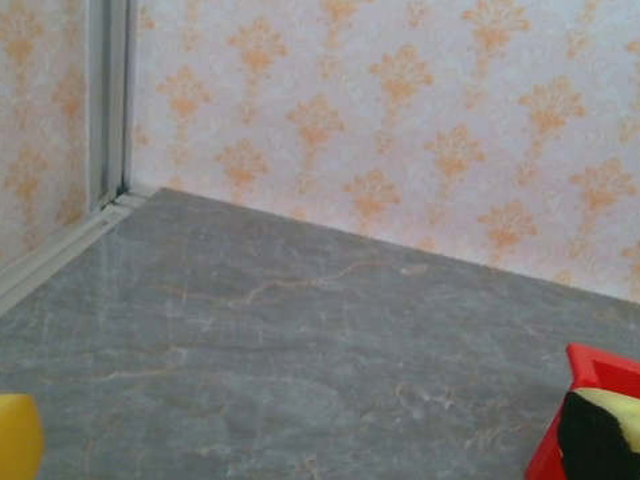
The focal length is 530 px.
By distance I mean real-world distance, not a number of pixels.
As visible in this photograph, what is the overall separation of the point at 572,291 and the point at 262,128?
0.35 m

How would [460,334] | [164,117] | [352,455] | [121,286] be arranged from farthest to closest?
[164,117]
[460,334]
[121,286]
[352,455]

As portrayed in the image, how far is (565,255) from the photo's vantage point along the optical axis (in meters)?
0.55

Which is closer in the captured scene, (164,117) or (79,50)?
(79,50)

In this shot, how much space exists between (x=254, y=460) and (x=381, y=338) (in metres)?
0.15

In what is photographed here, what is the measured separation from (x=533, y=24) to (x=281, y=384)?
0.38 m

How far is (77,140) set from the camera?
1.728ft

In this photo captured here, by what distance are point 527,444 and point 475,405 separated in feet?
0.12

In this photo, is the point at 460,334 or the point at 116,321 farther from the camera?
the point at 460,334

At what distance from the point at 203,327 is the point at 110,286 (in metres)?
0.08

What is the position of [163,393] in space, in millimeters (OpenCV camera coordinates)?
(-93, 91, 310)

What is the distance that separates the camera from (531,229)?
546 mm

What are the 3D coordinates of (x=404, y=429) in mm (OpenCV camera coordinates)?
(51, 115, 325)

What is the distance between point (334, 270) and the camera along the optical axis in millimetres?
478

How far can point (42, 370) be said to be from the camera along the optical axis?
0.31 metres

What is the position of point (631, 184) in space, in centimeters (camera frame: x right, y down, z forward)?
(29.4, -5.3, 51.4)

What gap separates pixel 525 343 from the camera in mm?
430

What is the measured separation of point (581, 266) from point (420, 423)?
1.027ft

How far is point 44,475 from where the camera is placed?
25.0 centimetres

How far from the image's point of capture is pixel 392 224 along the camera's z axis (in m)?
0.57

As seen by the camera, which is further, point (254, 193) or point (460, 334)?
point (254, 193)

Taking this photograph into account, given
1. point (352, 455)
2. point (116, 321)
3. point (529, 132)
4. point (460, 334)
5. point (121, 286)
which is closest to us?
point (352, 455)

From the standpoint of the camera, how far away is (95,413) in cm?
28.8
